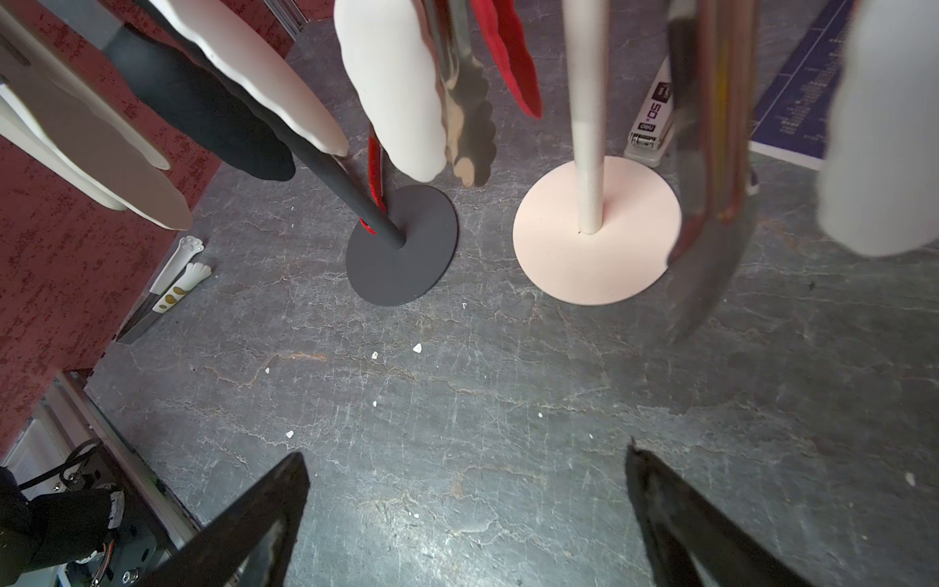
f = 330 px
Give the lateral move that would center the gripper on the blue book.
26.0 centimeters right
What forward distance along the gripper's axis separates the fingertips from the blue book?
~23.3 centimeters
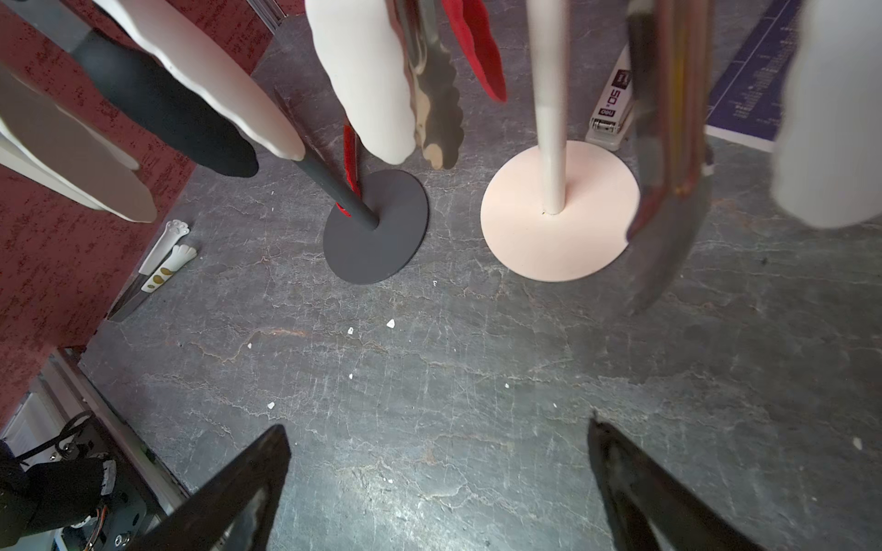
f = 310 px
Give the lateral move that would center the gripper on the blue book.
25.2 centimeters right
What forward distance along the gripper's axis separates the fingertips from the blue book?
~22.0 centimeters
